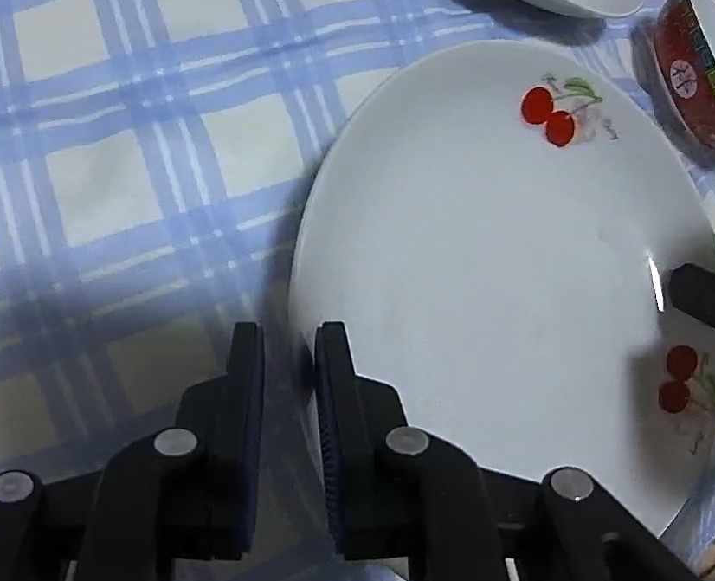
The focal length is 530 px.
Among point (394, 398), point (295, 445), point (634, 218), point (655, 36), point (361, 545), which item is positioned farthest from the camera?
point (655, 36)

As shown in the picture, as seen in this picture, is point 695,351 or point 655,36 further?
point 655,36

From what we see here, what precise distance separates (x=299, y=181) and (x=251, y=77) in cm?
3.8

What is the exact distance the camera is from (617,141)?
0.192 metres

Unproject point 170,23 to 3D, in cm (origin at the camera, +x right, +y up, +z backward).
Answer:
(-6.0, 8.7, -15.2)

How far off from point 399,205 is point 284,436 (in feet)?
0.255

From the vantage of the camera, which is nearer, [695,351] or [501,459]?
[501,459]

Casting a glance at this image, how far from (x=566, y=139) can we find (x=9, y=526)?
208mm

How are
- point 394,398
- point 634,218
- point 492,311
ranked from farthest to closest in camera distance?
point 634,218
point 492,311
point 394,398

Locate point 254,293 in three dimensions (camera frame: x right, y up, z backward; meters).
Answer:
(-0.030, -0.001, -0.156)

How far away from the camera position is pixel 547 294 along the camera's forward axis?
7.50 inches

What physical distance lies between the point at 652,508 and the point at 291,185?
0.177m

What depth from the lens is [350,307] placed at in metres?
0.148

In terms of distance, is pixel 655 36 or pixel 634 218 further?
pixel 655 36

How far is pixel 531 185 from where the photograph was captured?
7.56 inches

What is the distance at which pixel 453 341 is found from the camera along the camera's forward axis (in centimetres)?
16.9

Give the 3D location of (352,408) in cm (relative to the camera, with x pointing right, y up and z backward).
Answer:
(-0.1, -2.1, -9.5)

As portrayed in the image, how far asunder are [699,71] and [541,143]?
0.129 meters

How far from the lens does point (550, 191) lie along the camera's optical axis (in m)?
0.196

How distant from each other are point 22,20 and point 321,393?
14.6 centimetres

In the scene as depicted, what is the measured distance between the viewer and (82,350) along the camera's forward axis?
0.428 feet

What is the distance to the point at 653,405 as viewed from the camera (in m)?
0.190

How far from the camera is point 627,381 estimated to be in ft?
0.635
